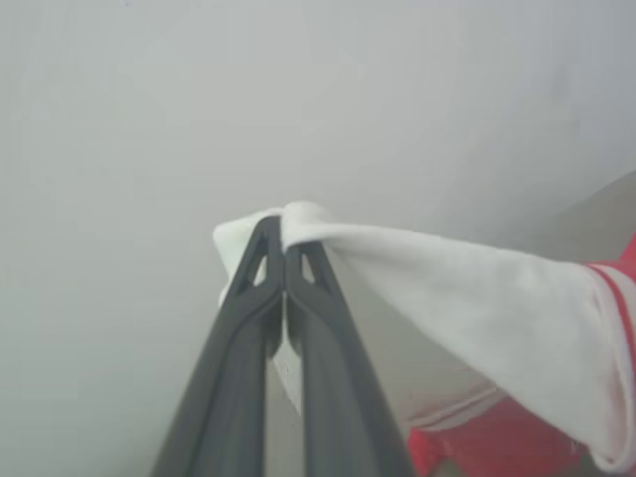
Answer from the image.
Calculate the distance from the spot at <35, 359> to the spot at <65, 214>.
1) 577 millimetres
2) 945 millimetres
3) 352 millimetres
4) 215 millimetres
4
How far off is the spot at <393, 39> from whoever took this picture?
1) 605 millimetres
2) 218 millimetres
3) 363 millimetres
1
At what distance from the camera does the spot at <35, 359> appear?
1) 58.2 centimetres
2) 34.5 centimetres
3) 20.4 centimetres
1
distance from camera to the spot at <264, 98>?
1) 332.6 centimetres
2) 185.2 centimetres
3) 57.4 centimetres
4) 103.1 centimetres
3
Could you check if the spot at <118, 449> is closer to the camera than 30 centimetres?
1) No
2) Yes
1
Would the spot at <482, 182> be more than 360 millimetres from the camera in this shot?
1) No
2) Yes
2
